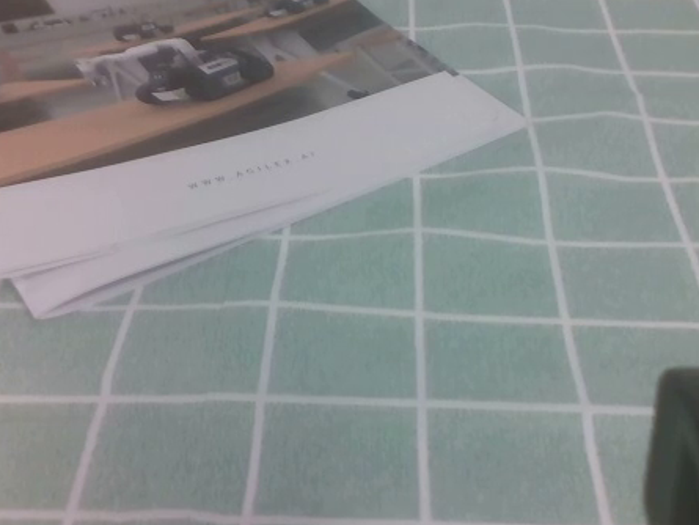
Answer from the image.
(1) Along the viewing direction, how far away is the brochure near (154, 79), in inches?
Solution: 16.2 in from the camera.
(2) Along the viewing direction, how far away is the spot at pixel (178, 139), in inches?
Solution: 14.8 in from the camera.
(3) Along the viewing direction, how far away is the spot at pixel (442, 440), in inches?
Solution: 10.5 in from the camera.
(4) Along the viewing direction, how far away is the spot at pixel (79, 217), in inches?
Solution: 13.2 in from the camera.
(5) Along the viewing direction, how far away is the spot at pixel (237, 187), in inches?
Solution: 13.8 in from the camera.
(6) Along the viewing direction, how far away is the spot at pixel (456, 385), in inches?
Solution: 11.2 in from the camera.
